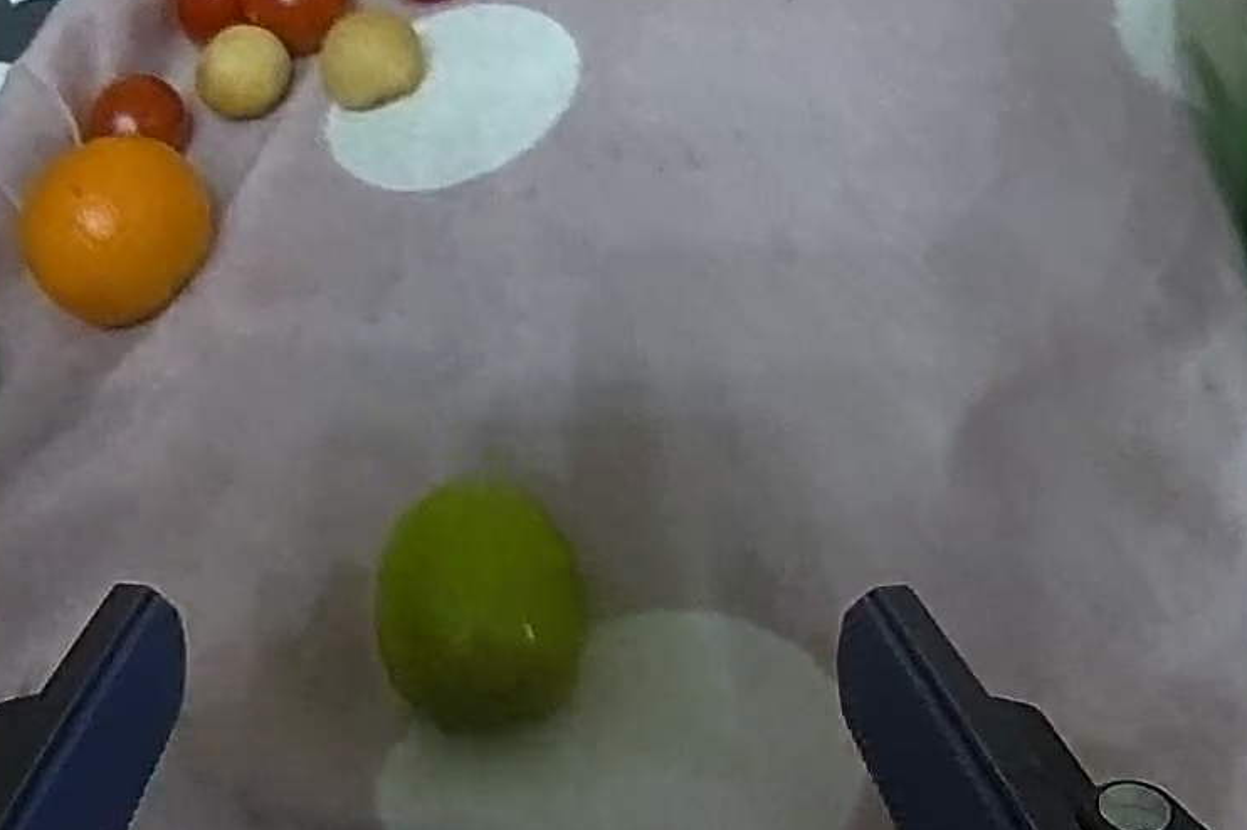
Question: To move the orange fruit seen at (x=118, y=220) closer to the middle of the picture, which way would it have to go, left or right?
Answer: right

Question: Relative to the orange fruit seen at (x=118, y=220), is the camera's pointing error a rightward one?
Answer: yes

